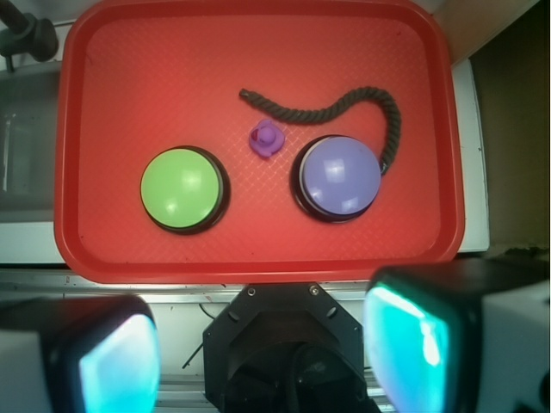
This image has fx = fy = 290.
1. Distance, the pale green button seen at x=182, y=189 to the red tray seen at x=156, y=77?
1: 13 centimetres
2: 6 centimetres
1: 13 centimetres
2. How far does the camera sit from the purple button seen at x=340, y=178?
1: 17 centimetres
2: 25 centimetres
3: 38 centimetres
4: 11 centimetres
2: 25 centimetres
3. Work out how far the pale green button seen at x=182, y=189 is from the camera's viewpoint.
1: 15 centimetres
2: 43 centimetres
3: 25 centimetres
3: 25 centimetres
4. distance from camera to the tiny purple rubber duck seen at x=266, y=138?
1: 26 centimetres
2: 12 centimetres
1: 26 centimetres
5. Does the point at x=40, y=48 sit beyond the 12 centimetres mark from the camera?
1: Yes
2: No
1: Yes
